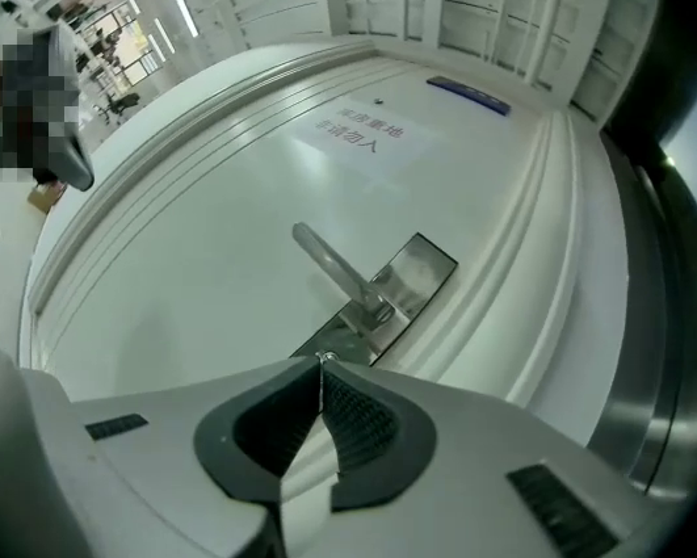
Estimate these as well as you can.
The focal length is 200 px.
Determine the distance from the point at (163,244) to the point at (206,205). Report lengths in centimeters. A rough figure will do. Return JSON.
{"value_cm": 11}
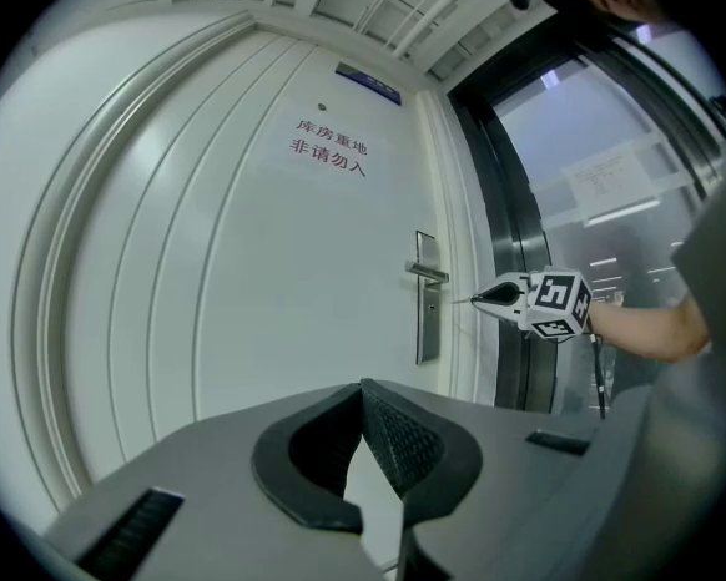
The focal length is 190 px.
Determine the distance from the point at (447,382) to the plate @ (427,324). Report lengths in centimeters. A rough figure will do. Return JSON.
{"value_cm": 16}
